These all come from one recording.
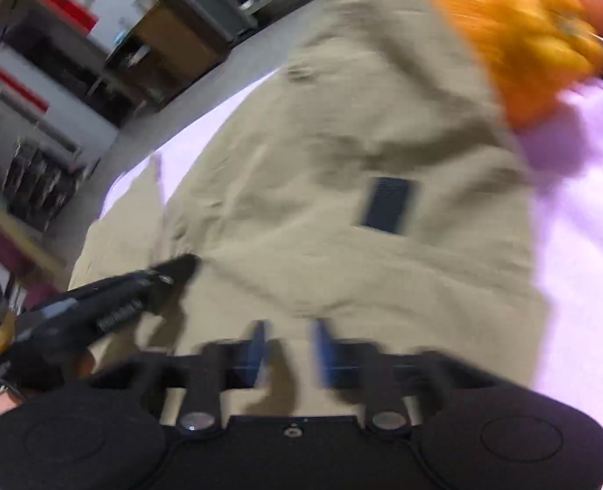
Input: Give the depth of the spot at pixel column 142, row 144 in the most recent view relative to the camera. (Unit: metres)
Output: 2.12
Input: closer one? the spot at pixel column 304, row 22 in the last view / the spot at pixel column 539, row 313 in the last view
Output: spot at pixel column 539, row 313 in the last view
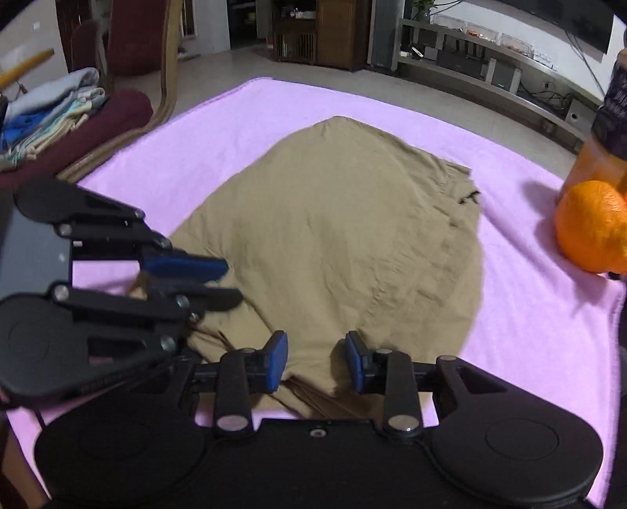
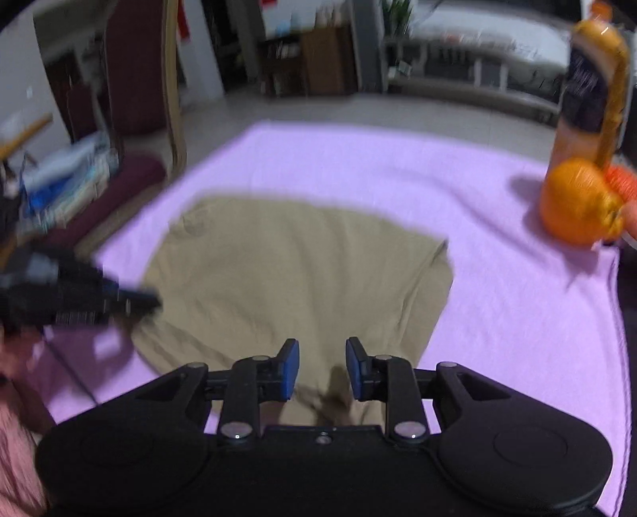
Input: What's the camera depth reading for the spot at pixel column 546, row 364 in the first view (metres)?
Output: 0.11
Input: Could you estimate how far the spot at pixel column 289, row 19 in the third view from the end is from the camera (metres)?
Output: 1.63
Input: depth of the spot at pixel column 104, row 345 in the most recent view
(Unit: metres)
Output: 0.24
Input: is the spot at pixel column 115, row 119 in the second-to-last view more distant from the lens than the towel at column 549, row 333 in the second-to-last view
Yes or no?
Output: Yes
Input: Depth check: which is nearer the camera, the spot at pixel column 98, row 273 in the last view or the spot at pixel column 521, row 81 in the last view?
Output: spot at pixel column 98, row 273 in the last view
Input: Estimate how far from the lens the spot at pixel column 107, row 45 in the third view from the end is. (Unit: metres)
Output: 1.92
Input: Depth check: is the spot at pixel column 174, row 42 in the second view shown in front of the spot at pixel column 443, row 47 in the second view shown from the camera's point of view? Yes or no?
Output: Yes
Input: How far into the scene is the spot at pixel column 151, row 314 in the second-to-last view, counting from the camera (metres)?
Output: 0.13
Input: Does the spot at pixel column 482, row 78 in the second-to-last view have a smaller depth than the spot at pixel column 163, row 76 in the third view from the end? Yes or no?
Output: Yes
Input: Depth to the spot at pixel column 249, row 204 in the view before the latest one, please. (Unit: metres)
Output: 0.22
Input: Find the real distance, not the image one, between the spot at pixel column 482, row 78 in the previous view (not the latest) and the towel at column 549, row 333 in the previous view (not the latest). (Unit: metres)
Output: 2.02
